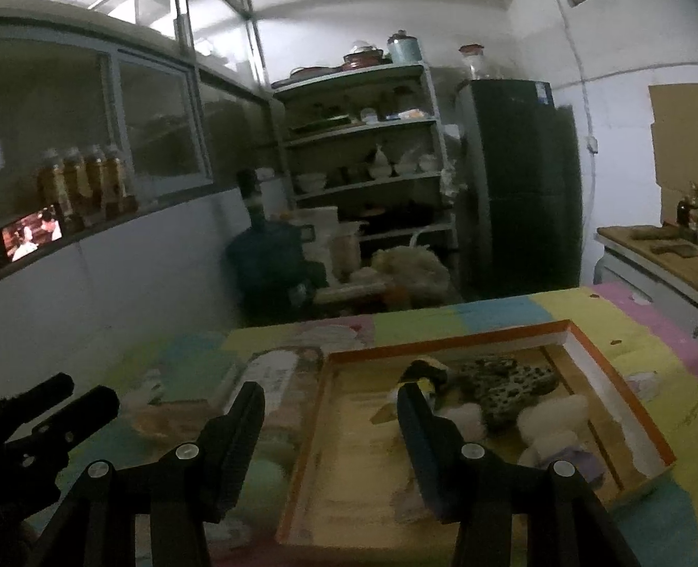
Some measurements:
I'd like the distance from the camera to the plush toys at pixel [551, 428].
Estimated at 0.18 m.
Does the shelf rack at pixel [366, 129] appear deeper in the image than the spot at [179, 181]?
Yep.
i need the depth for the spot at [117, 280]
The camera is 0.55 m from the spot at [117, 280].
Distance from camera: which is greater, the spot at [313, 367] or the dark fridge at pixel [515, 180]?
The dark fridge at pixel [515, 180] is farther.
Depth of the spot at [430, 43] from the viewer?
It's 1.80 m away.
What's the camera depth reading for the spot at [573, 248]?
That's 1.75 m.
How far is the spot at [501, 208] from where the picture was taken?
It's about 1.69 m away.
